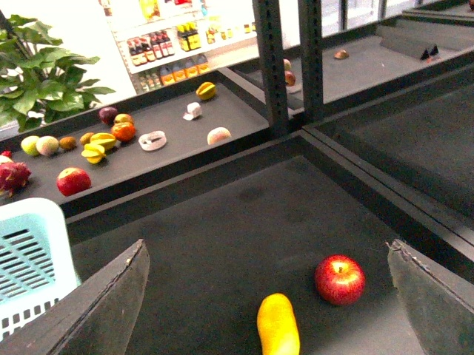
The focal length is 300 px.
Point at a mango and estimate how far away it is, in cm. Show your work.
Pixel: (277, 325)
Edge pixels: (258, 329), (296, 322)
Size in the image = √((296 − 258)² + (329 − 322)²) = 39 px
Physical size ≈ 6.0 cm
Distance = focal length × physical size ÷ size in the image = 300 × 6.0 ÷ 39 = 46.2 cm
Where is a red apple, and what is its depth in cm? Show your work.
Pixel: (340, 279)
Edge pixels: (339, 254), (339, 305)
Size in the image = 305 − 254 = 51 px
Physical size ≈ 8.0 cm
Distance = focal length × physical size ÷ size in the image = 300 × 8.0 ÷ 51 = 47.1 cm
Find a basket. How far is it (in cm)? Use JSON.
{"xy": [30, 251], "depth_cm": 39.8}
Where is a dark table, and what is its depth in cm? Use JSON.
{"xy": [221, 221], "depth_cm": 71.9}
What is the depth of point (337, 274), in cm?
47.6
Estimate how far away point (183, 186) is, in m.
0.78
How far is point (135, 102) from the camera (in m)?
1.39
